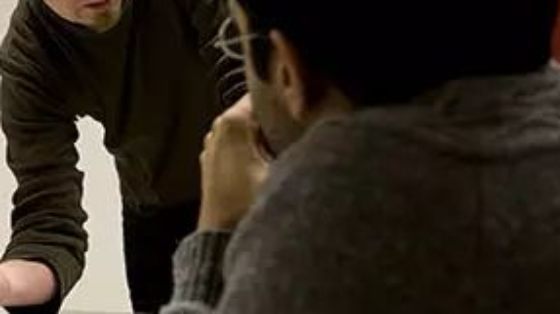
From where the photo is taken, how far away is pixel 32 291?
1.67 metres

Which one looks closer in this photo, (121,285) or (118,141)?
(118,141)

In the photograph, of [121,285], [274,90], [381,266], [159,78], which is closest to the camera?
[381,266]

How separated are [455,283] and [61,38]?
1299 millimetres

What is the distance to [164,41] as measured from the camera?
181cm

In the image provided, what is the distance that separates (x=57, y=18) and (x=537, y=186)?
129cm

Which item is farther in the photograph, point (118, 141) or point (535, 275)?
point (118, 141)

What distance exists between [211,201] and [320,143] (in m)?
0.19

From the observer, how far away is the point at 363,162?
59 cm

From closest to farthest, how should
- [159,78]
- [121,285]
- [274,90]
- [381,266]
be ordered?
[381,266] → [274,90] → [159,78] → [121,285]

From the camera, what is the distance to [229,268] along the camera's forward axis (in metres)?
0.65

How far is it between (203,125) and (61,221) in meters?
0.29

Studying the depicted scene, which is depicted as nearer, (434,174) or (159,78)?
(434,174)

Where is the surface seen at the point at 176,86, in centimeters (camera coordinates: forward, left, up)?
(184, 16, 11)

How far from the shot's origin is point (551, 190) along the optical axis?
1.96 ft

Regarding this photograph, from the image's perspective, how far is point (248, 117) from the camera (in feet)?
2.59

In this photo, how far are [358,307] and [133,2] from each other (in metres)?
1.25

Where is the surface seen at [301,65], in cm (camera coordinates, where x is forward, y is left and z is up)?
(66, -1, 5)

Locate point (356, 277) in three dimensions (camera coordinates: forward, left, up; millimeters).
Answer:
(583, -37, -60)

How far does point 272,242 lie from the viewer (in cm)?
61

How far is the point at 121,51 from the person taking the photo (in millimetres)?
1779

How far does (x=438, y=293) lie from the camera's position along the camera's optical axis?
0.59m

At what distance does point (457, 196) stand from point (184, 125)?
132 centimetres
